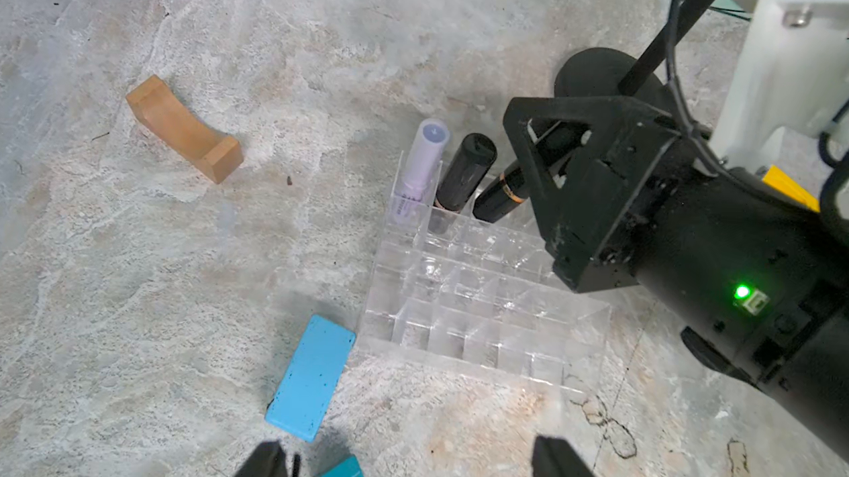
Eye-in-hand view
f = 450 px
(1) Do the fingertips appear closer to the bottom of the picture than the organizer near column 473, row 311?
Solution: Yes.
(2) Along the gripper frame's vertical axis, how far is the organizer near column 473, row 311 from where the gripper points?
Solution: 4.4 inches down.
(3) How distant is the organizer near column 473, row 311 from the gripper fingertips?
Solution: About 8.6 inches.
